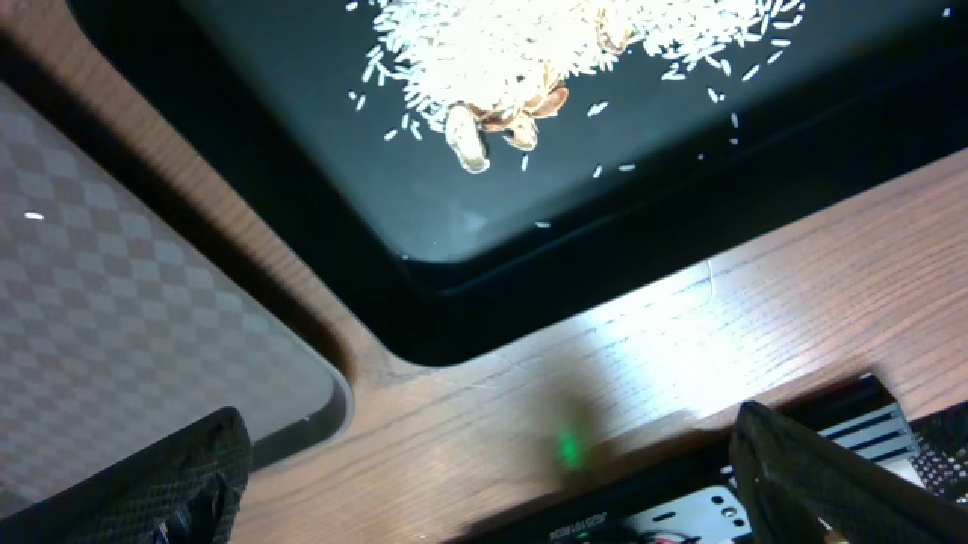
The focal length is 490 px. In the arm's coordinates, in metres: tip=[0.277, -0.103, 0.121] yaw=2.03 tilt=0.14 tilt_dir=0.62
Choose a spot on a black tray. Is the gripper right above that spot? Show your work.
Black tray: at (412, 231)
Spot straight below the gripper: (473, 183)
Error right in the image ≈ -0.029 m
Error up in the image ≈ -0.024 m
Image right, in the arm's axes = (cos(yaw), sin(yaw)) = (cos(2.03), sin(2.03)) = (-0.443, 0.896)
Image up, in the arm's axes = (-sin(yaw), cos(yaw)) = (-0.896, -0.443)
Move = error right × image right + error up × image up = -0.029 × (-0.443, 0.896) + (-0.024) × (-0.896, -0.443) = (0.034, -0.015) m
Target = tip + move = (0.277, -0.103) + (0.034, -0.015) = (0.311, -0.118) m
Distance to move = √(0.034² + (-0.015)²) = 0.037 m
Lined up (within 0.02 m)? 0.037 ≥ 0.02, so no
